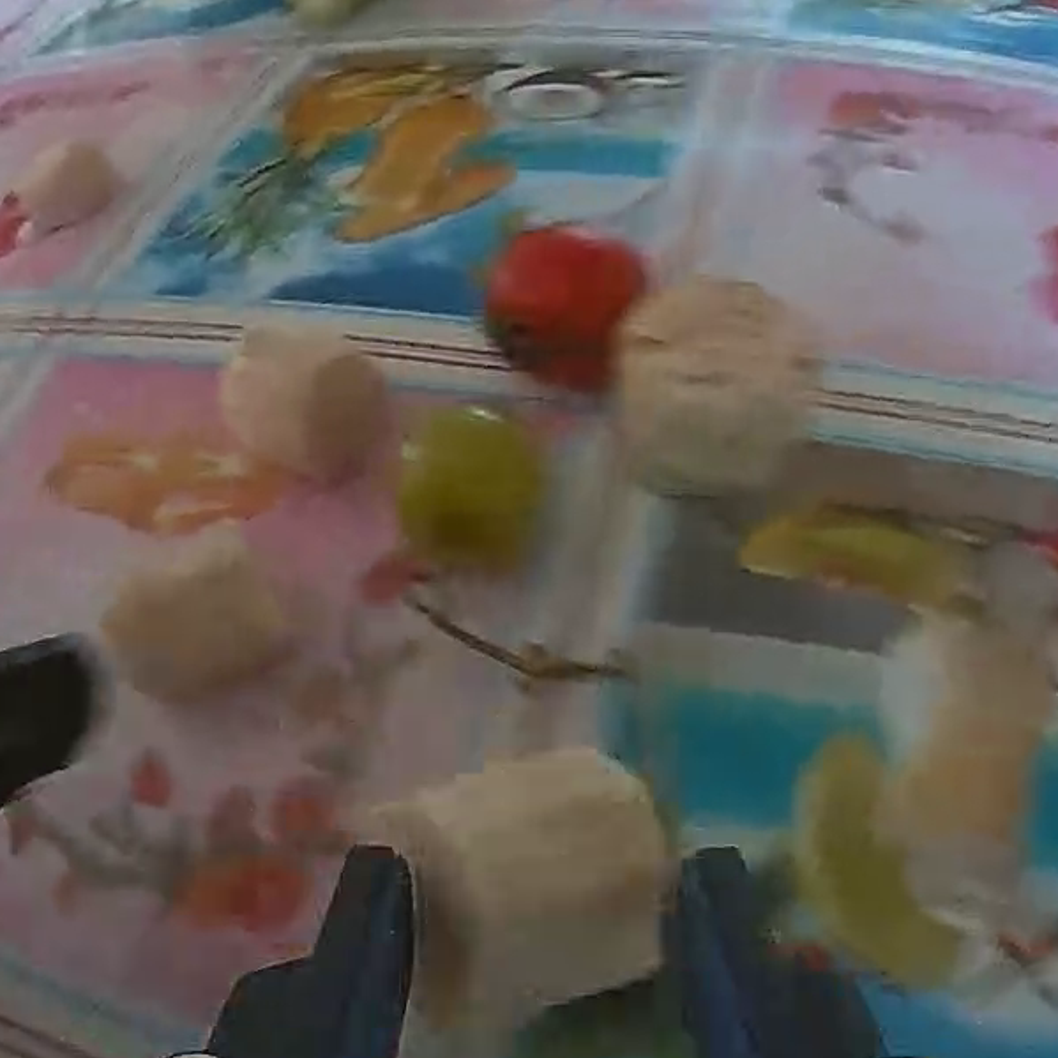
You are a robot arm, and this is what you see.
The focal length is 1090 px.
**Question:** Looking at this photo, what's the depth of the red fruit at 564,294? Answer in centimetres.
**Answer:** Around 18.7 cm.

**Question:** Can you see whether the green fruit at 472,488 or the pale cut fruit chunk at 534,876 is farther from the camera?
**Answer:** The green fruit is farther.

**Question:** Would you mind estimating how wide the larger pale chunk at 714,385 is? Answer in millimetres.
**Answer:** It's about 34 mm across.

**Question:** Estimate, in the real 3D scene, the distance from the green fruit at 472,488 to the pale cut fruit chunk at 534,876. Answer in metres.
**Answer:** Close to 0.068 m.

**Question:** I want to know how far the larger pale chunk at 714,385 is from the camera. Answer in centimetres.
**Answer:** Close to 16.7 cm.

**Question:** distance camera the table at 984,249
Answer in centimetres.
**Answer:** Around 21.6 cm.

